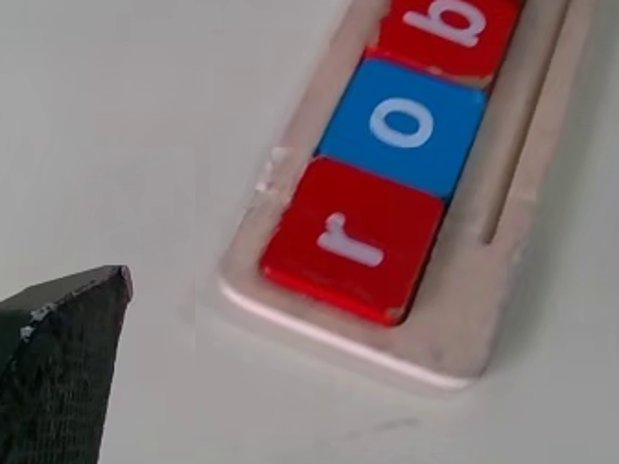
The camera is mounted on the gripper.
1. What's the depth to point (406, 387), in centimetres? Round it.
Somewhere near 15 centimetres.
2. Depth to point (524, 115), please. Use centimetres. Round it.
About 18 centimetres from the camera.
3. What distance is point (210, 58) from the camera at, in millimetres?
Maybe 183 millimetres.
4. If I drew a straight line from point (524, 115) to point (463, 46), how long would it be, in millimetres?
They're about 22 millimetres apart.
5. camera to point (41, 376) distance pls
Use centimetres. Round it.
That's 7 centimetres.
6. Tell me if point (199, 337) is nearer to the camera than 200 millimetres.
Yes
